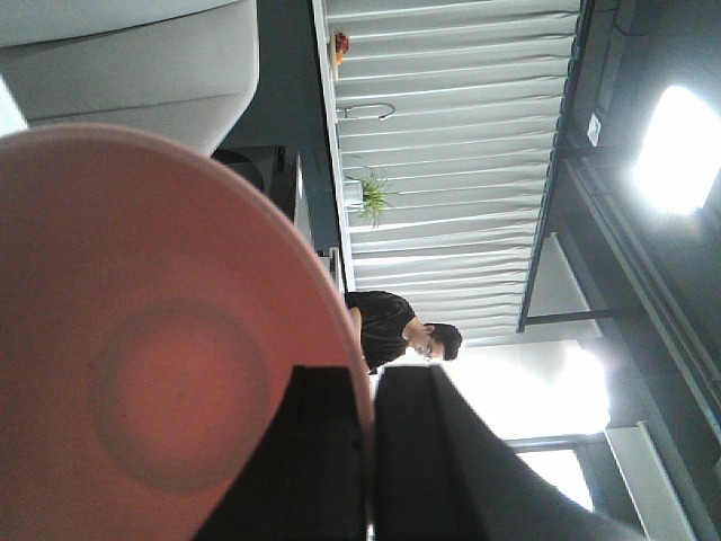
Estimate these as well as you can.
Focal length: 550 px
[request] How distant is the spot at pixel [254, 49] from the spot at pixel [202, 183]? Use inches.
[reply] 38.4 in
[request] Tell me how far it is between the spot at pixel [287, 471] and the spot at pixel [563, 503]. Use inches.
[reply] 1.5 in
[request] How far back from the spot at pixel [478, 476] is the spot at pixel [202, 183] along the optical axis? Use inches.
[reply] 2.0 in
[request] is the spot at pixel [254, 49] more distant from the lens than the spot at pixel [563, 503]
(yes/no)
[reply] yes
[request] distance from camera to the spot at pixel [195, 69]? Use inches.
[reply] 39.3 in
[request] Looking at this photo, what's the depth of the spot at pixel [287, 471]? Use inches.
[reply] 3.2 in
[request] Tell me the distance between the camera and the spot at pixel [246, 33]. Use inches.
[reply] 39.5 in
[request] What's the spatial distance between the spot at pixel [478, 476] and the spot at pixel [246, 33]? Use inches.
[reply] 41.1 in
